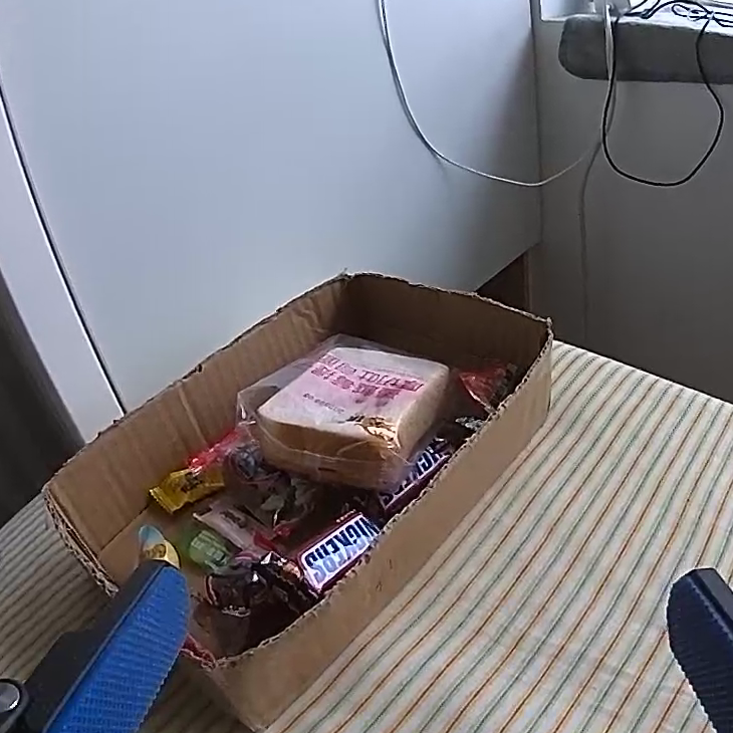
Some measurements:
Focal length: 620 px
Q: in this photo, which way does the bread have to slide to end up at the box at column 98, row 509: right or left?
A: Left.
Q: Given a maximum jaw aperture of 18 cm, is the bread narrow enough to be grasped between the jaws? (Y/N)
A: Y.
